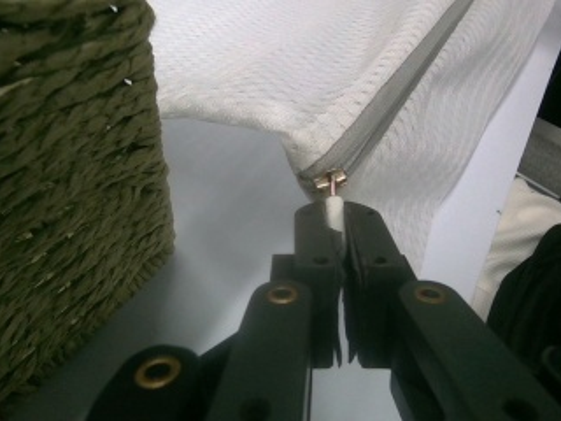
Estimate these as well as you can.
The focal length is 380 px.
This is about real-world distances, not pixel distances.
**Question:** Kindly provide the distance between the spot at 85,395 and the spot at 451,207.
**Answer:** Somewhere around 18.9 cm.

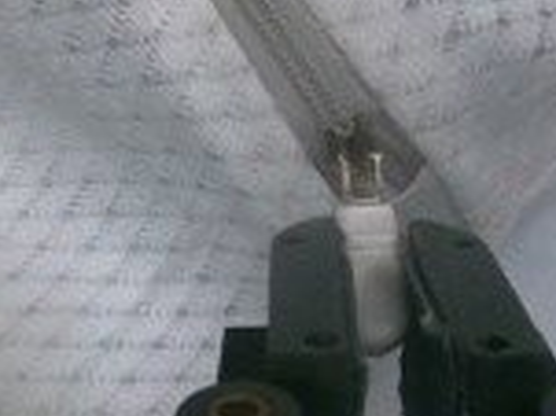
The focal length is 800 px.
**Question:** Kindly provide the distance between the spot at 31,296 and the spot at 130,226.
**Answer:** Somewhere around 2.1 cm.

